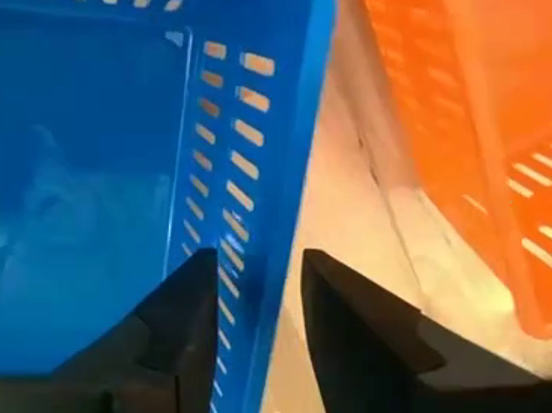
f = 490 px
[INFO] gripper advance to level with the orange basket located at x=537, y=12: 0.06m
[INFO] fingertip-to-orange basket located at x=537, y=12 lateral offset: Right by 0.09m
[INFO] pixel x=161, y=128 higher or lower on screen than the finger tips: Higher
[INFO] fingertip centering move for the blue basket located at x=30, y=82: Left by 0.06m / up by 0.04m
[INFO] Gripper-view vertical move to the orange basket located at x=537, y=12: Up
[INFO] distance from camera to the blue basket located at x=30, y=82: 0.13m
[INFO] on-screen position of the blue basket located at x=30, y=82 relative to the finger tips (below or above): Above
